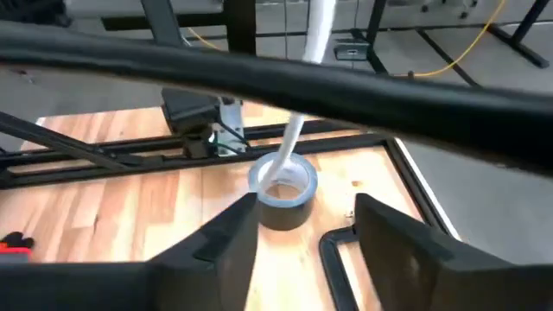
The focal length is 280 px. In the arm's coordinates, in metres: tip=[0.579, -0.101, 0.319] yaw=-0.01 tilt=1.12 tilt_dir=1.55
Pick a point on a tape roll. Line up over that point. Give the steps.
Tape roll: at (282, 212)
Spot straight below the gripper: below the image
Error right in the image ~ -0.005 m
Error up in the image ~ 0.156 m
Image right, in the arm's axes = (cos(yaw), sin(yaw)) = (cos(-0.01), sin(-0.01)) = (1.000, -0.010)
Image up, in the arm's axes = (-sin(yaw), cos(yaw)) = (0.010, 1.000)
Move = error right * image right + error up * image up = -0.005 * (1.000, -0.010) + 0.156 * (0.010, 1.000) = (-0.003, 0.156) m
Target = tip + move = (0.579, -0.101) + (-0.003, 0.156) = (0.576, 0.055) m
Length of the move = sqrt((-0.003)**2 + 0.156**2) = 0.156 m
Lined up before the move (within 0.02 m)? 0.156 >= 0.02, so no
